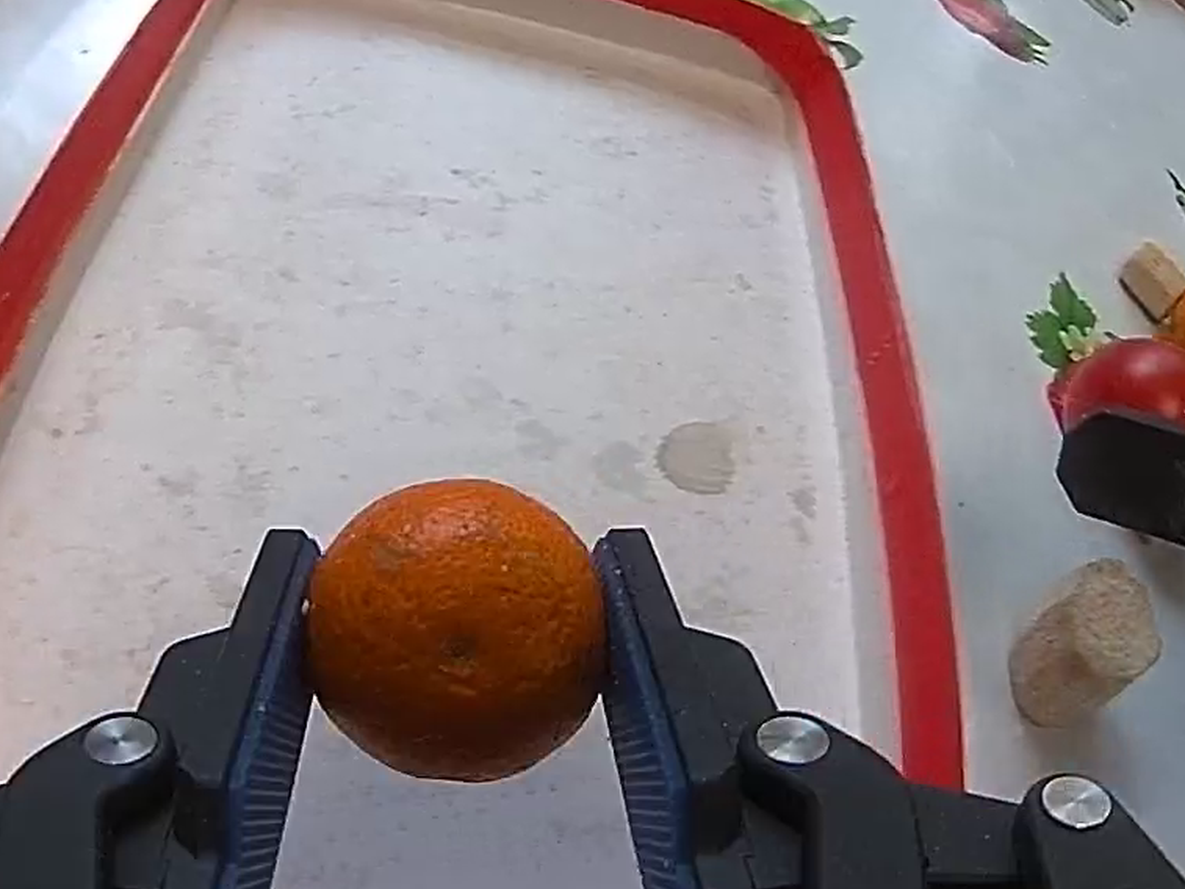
To fit around the orange located at x=453, y=606, the fingers should spread 3.3 centimeters.
The 3D distance between the shallow red-rimmed white tray located at x=409, y=190 and the orange located at x=453, y=606 comes to 17.3 centimeters.
